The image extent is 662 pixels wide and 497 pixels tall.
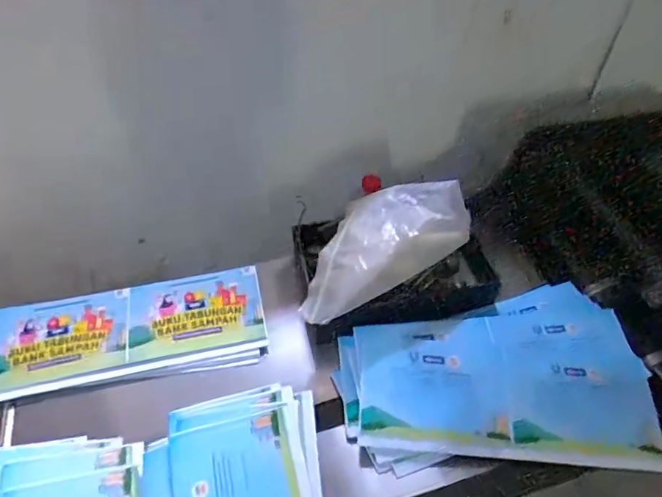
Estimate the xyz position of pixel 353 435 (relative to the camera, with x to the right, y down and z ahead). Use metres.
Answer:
(0.022, 0.189, 0.506)

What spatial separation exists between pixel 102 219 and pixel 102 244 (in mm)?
42

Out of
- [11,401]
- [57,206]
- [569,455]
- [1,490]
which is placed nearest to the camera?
[1,490]

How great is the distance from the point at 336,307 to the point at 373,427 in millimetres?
125

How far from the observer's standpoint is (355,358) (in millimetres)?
548

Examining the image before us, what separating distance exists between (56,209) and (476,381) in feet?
2.229

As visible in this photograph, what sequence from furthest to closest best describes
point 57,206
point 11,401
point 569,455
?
point 57,206, point 11,401, point 569,455

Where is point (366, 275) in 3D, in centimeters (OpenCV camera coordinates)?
(3.9, 2.9, 54.7)

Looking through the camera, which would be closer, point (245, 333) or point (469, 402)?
point (469, 402)

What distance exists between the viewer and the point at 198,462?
17.91 inches

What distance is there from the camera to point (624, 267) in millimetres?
575

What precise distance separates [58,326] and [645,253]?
663mm

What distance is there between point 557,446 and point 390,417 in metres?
0.169

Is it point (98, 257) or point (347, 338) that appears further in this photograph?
point (98, 257)

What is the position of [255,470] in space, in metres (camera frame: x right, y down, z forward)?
(-0.068, 0.200, 0.453)

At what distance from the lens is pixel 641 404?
0.531 meters

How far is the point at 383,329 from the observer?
1.864 feet

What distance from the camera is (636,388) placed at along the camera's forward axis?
21.35 inches

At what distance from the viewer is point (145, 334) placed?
1.914 feet

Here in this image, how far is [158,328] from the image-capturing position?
58.8cm

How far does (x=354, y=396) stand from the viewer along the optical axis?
1.725 ft

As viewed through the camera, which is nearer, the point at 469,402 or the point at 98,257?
the point at 469,402

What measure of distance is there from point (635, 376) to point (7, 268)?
0.893 m
